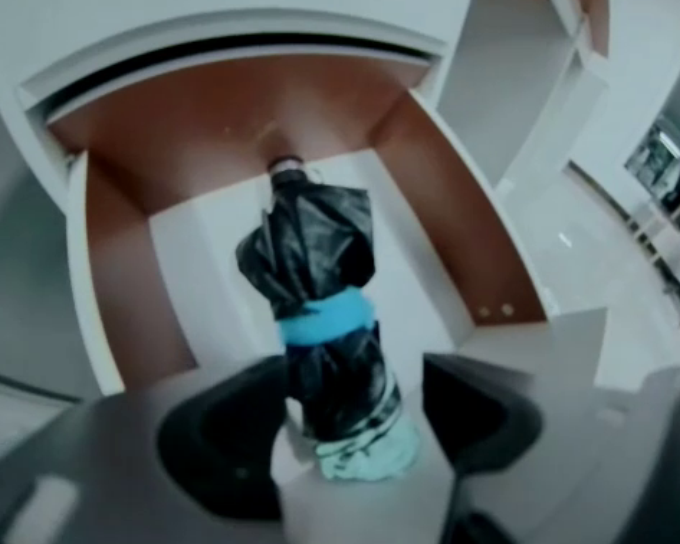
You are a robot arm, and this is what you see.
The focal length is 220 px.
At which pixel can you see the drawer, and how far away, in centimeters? (460, 213), 19.4 centimetres
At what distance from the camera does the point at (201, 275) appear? Estimated at 17.3 centimetres.
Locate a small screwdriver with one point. The camera can't see the small screwdriver from here.
